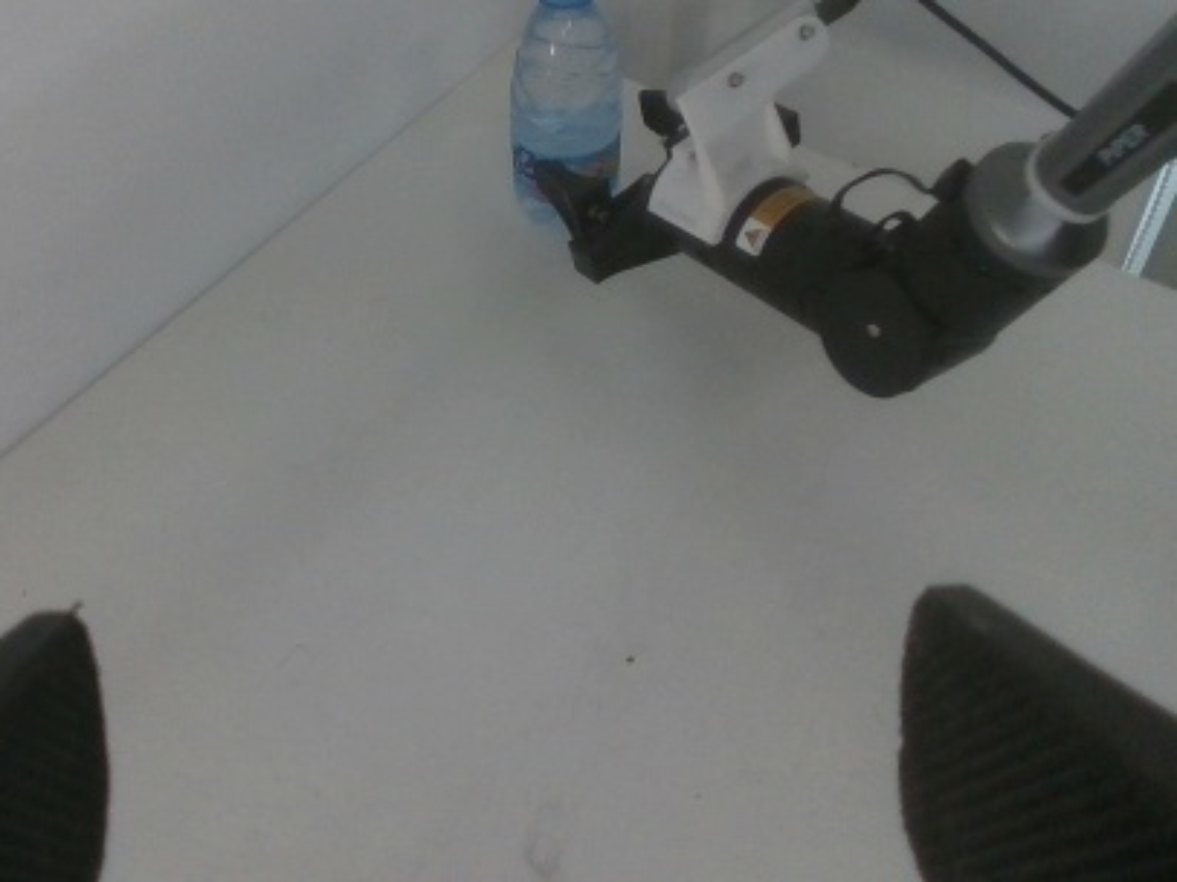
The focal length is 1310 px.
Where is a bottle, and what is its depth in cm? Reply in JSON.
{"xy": [563, 85], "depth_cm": 71.8}
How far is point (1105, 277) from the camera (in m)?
0.739
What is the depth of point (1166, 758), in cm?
8.5
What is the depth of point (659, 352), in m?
0.734
